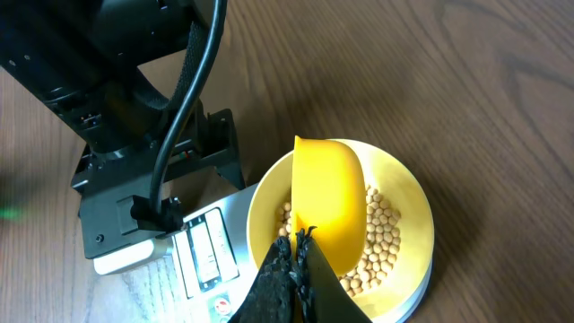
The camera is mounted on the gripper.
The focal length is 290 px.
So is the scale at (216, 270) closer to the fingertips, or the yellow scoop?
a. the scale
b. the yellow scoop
b
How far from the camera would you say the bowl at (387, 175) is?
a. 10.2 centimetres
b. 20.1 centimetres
b
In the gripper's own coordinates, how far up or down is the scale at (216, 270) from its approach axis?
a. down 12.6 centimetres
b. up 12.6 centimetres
a
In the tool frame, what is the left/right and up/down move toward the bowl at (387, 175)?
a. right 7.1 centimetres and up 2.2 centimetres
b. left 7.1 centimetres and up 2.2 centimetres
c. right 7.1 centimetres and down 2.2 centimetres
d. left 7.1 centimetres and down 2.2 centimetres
c
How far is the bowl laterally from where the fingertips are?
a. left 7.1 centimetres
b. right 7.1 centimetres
b
